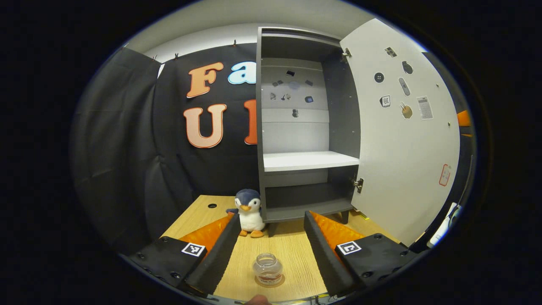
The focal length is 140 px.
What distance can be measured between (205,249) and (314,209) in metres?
0.47

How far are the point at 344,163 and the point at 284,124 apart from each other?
368mm

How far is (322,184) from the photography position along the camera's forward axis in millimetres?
693

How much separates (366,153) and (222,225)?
1.518ft

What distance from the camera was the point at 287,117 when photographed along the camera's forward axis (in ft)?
2.14

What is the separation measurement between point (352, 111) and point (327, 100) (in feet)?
0.78

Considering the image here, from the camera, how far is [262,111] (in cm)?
63.8

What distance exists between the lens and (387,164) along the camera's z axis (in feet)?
0.94

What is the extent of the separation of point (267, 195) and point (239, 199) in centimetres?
16.5

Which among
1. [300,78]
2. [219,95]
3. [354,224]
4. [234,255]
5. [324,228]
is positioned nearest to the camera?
[324,228]

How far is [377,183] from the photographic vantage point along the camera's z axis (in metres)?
0.32

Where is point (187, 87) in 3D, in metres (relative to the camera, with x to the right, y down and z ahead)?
(-0.624, -0.552, 0.733)

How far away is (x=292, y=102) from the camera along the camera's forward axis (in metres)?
0.65

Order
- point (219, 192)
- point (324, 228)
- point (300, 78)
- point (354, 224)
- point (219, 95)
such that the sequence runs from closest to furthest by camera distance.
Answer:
point (324, 228) → point (354, 224) → point (300, 78) → point (219, 95) → point (219, 192)

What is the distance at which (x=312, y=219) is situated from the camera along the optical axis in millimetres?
125

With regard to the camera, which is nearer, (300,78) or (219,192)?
(300,78)

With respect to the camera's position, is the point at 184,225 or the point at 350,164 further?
the point at 184,225

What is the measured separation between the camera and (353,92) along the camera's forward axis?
0.42 meters

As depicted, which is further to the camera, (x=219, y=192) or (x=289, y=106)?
(x=219, y=192)

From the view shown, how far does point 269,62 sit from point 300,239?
99.4 cm

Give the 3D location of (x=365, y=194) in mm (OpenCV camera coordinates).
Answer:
(316, 155, 374)

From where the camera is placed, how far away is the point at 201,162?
0.84m

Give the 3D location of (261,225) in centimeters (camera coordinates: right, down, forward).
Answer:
(-4.8, 32.5, 49.0)
